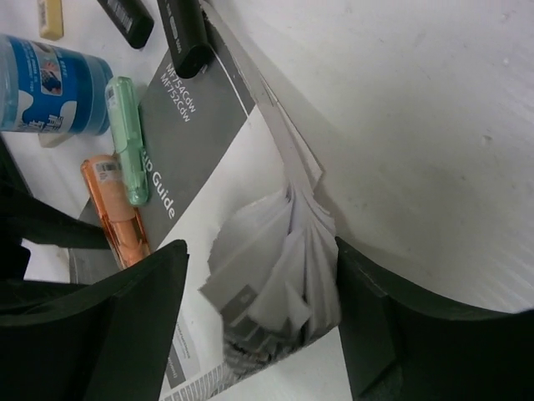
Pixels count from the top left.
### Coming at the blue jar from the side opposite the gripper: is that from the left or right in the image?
Left

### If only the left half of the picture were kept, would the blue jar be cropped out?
No

